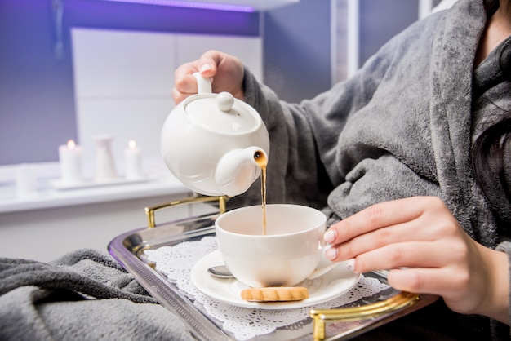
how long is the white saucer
approx. 153 millimetres
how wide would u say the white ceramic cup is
approx. 97 millimetres
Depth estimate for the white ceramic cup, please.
approx. 633 millimetres
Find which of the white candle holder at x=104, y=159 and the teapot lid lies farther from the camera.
the white candle holder
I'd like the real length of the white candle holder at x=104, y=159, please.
approx. 99 millimetres
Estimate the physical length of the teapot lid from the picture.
approx. 76 millimetres
